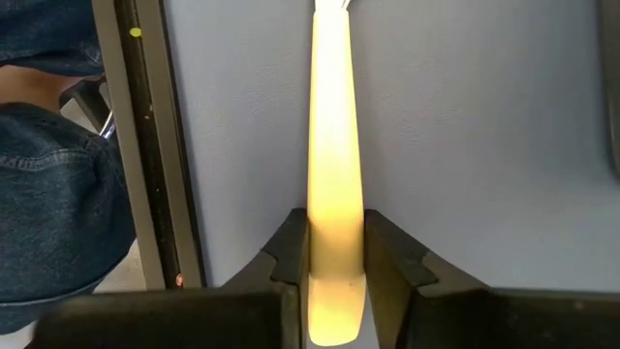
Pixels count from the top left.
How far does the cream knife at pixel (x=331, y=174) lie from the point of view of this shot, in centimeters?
9.9
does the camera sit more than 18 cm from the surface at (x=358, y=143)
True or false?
false
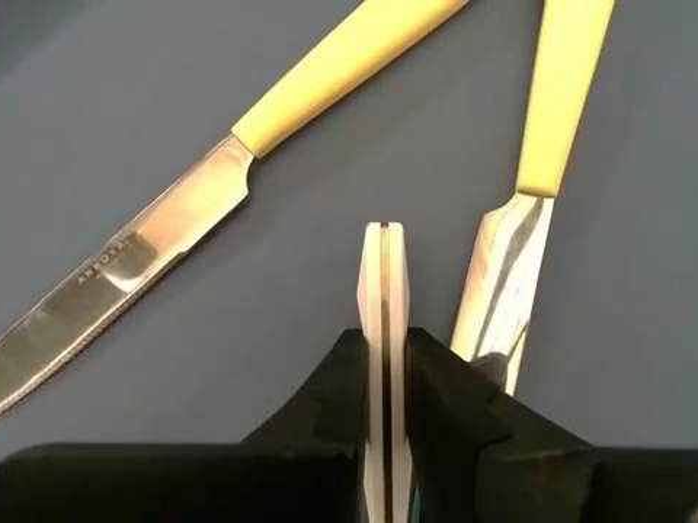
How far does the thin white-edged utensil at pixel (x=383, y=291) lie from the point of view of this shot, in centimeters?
11.1
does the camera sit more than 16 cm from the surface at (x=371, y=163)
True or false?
false
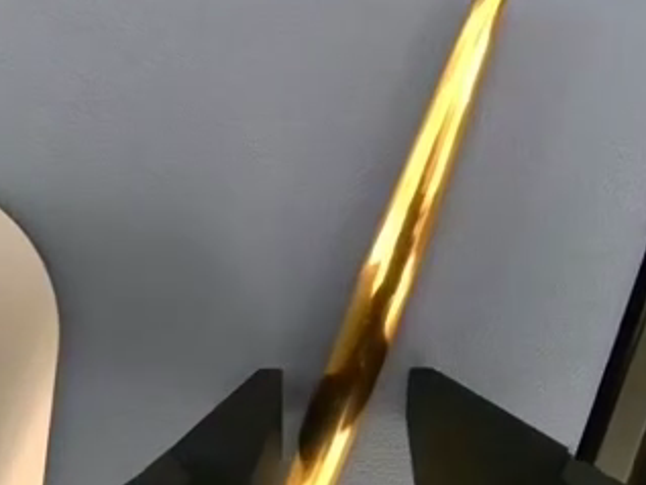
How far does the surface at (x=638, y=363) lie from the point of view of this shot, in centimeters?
10.3
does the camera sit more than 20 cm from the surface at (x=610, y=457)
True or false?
false
